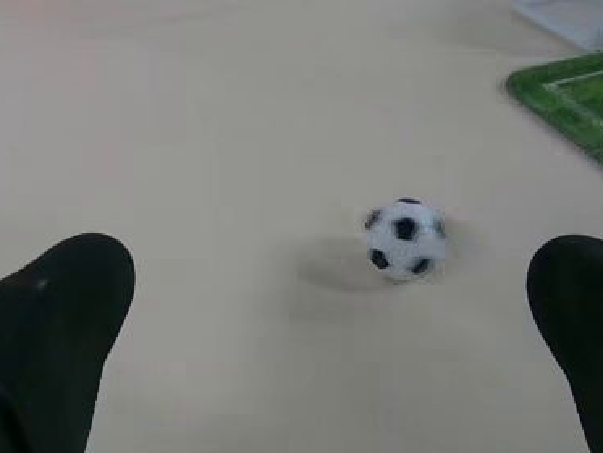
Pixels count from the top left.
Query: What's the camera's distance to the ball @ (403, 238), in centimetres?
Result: 17.4cm
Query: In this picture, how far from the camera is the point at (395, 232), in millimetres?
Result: 174mm
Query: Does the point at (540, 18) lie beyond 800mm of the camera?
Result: no
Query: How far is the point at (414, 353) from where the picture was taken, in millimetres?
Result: 151mm
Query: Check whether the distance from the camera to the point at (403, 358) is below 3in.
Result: no
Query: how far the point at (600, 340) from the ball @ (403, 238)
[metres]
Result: 0.091m
